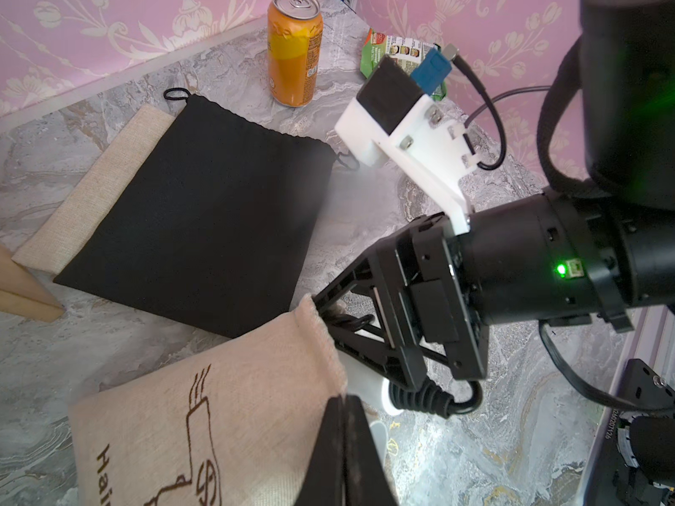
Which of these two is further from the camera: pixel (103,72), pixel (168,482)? Pixel (103,72).
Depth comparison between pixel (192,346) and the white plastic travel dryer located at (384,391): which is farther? Pixel (192,346).
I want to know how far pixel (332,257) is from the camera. Around 13.6 inches.
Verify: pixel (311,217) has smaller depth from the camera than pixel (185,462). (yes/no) No.
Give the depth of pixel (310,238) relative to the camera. Around 12.4 inches.
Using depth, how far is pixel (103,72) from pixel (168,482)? Around 18.1 inches.
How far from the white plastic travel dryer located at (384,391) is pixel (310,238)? Around 7.1 inches.
